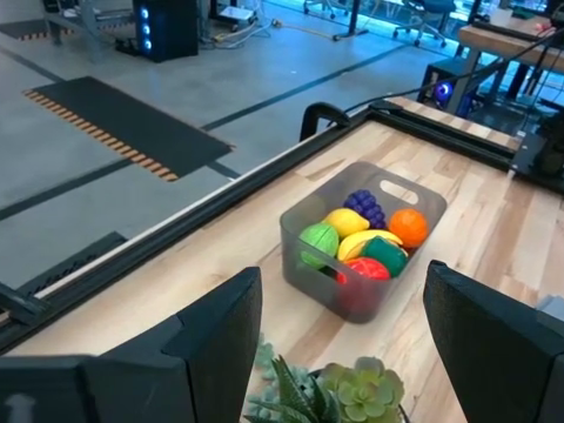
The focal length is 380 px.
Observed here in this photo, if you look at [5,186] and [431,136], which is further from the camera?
[5,186]

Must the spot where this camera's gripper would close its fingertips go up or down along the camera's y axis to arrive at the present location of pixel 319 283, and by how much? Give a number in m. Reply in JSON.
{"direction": "down", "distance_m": 0.059}

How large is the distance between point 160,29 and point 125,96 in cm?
88.3

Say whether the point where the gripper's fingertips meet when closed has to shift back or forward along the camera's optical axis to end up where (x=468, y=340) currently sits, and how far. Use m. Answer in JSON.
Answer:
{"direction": "back", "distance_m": 0.030}

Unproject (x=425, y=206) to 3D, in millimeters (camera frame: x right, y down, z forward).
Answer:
(190, -7, 491)

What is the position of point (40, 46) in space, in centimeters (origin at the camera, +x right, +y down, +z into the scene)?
(-211.2, -144.8, 346.0)

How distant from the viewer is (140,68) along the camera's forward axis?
3.28m

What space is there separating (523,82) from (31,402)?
4001 mm

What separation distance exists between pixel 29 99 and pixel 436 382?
10.102ft

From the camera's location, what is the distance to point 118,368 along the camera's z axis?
0.04 metres

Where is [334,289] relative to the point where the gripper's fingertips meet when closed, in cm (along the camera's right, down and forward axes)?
(3.9, 6.2, 29.1)

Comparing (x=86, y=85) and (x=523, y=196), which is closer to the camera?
(x=523, y=196)

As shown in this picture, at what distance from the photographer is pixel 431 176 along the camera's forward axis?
675mm

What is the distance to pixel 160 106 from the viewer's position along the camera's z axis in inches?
108.40

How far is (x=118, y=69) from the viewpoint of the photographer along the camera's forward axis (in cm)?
321.0

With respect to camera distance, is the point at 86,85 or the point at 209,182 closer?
the point at 209,182

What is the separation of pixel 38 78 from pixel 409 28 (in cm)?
422.7

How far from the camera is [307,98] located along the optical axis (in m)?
3.12

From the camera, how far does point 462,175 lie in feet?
2.26

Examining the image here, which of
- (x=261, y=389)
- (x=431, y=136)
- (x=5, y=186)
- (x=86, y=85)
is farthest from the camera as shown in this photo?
(x=86, y=85)

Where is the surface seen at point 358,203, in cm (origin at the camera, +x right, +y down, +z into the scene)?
(10.5, -1.0, 51.2)

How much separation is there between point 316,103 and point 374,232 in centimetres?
38.2

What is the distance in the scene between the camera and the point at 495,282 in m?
0.48

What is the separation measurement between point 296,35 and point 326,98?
179.2cm

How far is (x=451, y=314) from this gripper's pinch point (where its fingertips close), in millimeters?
32

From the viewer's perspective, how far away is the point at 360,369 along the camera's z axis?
291mm

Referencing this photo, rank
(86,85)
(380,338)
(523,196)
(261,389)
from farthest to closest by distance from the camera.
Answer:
(86,85) > (523,196) > (380,338) > (261,389)
